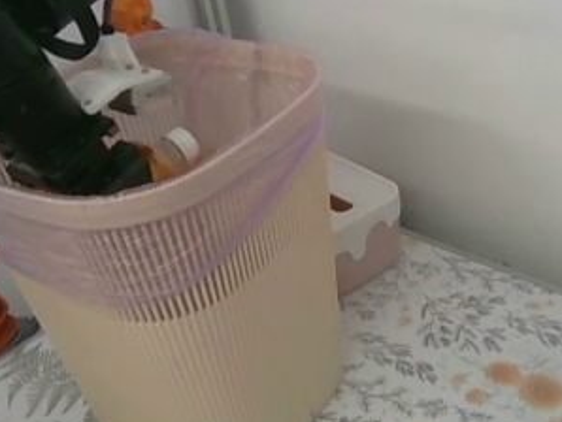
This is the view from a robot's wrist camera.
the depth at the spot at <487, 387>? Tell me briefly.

65.3 centimeters or so.

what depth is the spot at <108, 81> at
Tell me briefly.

Maybe 54.3 centimeters.

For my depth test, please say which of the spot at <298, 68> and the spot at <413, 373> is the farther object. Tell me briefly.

Farther: the spot at <413, 373>

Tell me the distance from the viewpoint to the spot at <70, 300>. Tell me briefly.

Roughly 52.4 centimeters.

